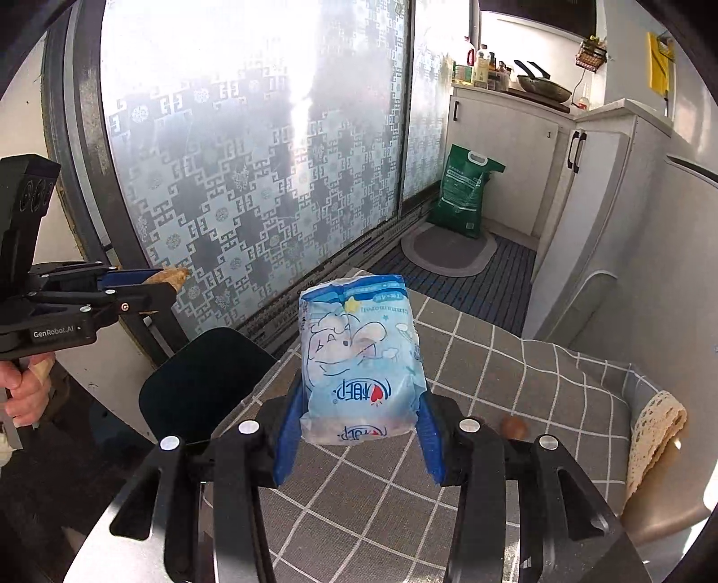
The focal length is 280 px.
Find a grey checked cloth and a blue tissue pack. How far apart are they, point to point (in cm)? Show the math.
Grey checked cloth: at (360, 513), depth: about 11.5 cm
Blue tissue pack: at (362, 371), depth: about 10.2 cm
Difference in the image plane: about 8.6 cm
Depth difference = 11.5 - 10.2 = 1.3 cm
Total distance = sqrt(difference in the image plane^2 + depth difference^2) = sqrt(8.6^2 + 1.3^2) = 8.7 cm
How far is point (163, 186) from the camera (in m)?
0.33
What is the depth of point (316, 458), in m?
0.14
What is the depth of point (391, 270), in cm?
102.2
